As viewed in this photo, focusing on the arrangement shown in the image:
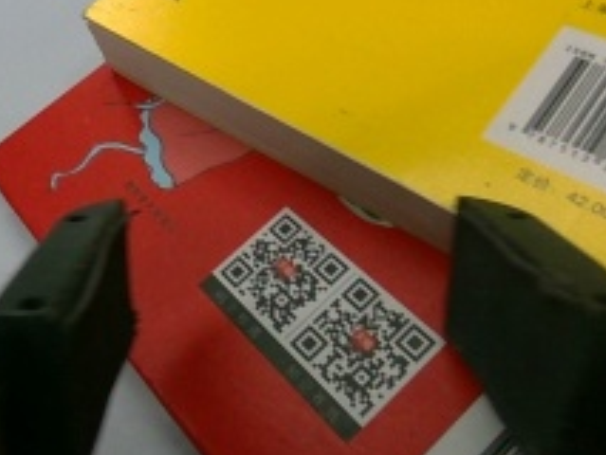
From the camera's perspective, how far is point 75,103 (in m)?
0.155

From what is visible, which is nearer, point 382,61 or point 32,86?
point 382,61

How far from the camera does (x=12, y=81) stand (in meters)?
0.182

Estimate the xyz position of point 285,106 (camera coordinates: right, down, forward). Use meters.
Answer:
(-0.003, -0.022, 0.111)

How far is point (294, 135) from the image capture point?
115 mm

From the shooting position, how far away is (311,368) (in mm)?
112

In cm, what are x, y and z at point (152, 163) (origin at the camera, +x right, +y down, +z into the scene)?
(-3.5, -1.5, 14.1)

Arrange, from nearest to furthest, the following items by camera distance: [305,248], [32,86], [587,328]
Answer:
[587,328], [305,248], [32,86]

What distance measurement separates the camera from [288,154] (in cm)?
12.9

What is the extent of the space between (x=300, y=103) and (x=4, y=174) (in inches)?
3.29

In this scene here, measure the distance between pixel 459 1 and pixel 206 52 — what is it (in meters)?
0.050

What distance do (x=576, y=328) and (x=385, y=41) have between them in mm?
65

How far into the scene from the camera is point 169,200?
13.5cm

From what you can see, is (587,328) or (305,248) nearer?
(587,328)

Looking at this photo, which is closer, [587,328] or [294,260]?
[587,328]

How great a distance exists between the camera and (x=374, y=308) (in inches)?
4.58

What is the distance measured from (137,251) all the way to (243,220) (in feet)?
0.077

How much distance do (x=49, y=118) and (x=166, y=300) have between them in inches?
2.56

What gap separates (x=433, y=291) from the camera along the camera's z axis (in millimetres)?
117

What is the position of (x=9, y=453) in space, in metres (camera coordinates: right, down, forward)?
(-0.034, 0.026, 0.069)

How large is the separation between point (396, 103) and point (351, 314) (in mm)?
39

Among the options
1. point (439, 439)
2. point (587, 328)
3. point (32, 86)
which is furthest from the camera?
point (32, 86)

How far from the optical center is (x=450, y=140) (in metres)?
0.102
